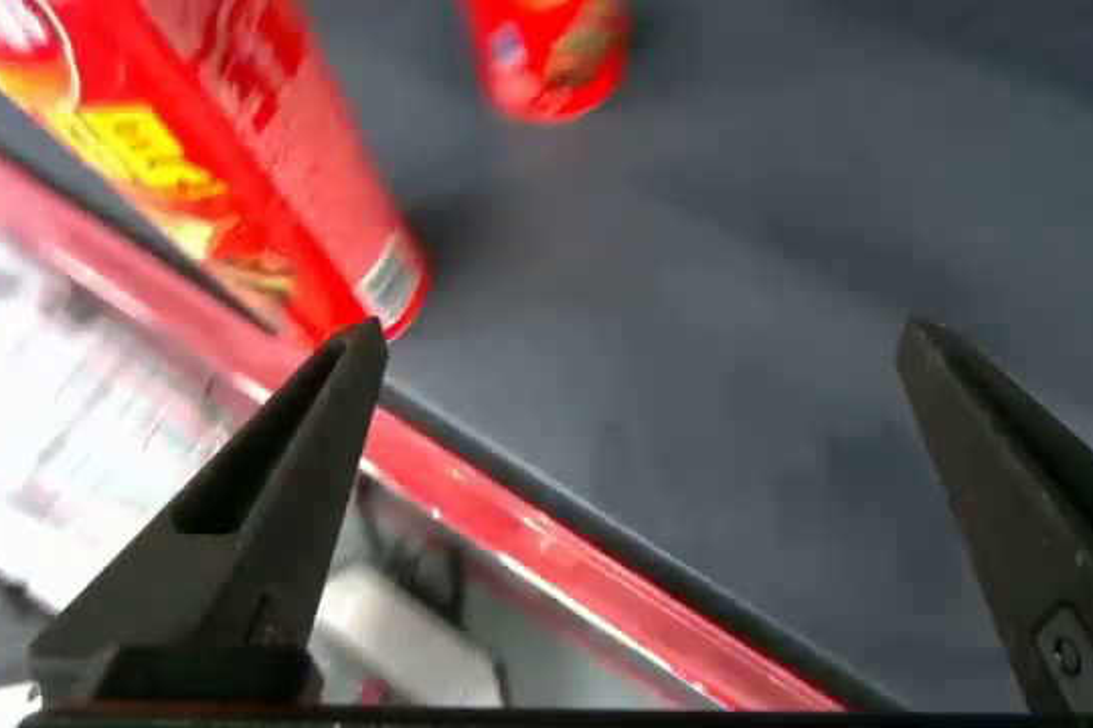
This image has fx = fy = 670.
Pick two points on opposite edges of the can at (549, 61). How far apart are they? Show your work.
Real span ≈ 6.5 cm
Endpoints: (478, 61), (624, 61)
Span in pixels = 624 − 478 = 146 px
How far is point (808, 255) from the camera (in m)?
0.278
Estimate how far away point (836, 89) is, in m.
0.311
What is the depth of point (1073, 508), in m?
0.085
